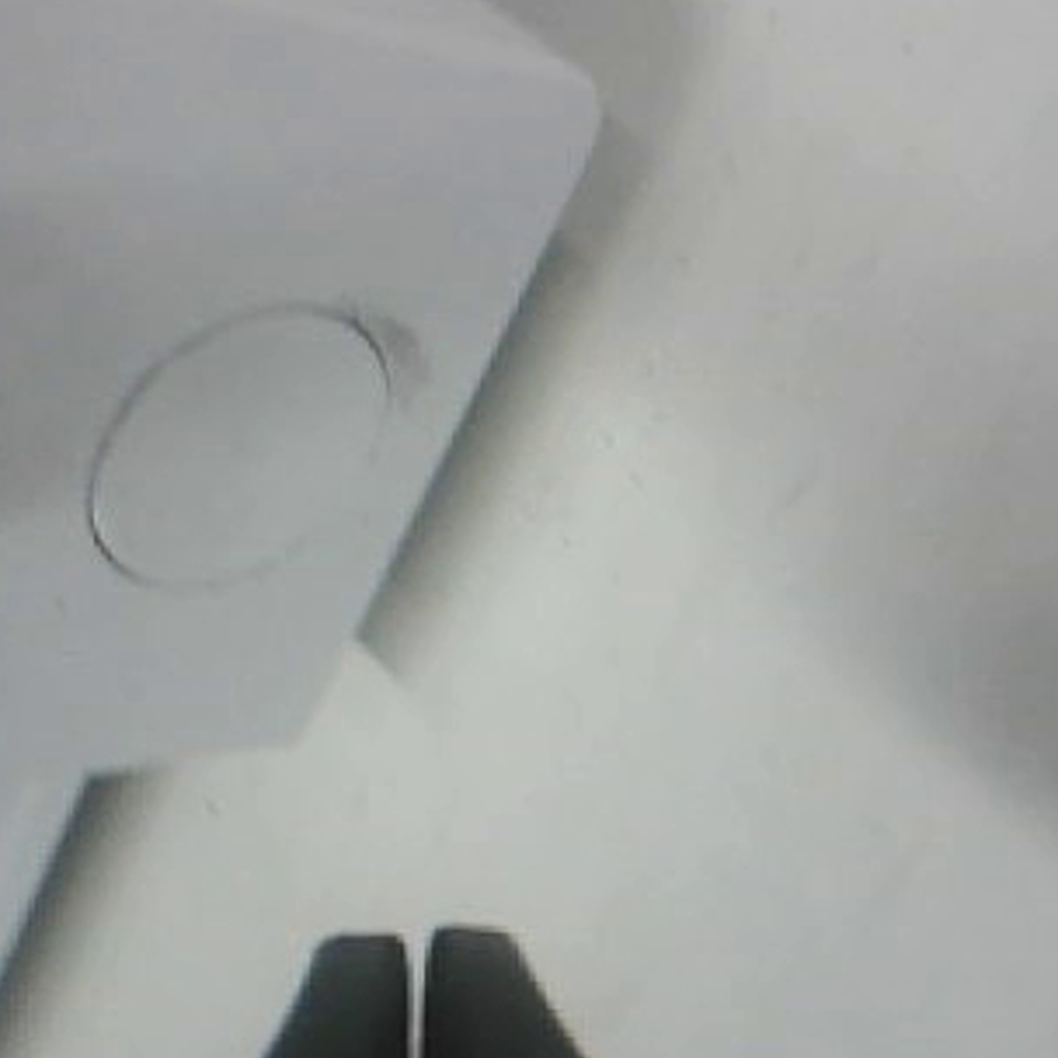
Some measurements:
The camera depth at the round button at column 245, row 440 is 0.18m.
Measured across, the round button at column 245, row 440 comes to 0.03m.
